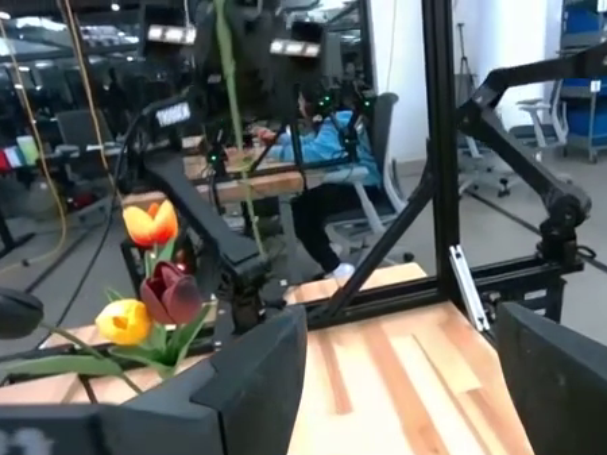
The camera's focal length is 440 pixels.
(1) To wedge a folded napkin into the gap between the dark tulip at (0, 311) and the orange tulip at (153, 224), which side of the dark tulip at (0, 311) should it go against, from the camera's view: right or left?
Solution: Right
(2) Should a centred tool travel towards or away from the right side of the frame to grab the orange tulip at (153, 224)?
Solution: Away from
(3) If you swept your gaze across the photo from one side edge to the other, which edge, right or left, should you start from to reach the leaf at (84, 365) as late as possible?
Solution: Right
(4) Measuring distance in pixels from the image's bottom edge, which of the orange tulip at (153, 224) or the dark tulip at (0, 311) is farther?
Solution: The orange tulip
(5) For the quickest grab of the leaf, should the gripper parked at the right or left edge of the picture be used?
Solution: Left
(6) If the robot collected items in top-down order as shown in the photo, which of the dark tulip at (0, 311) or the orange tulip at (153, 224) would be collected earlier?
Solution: The orange tulip
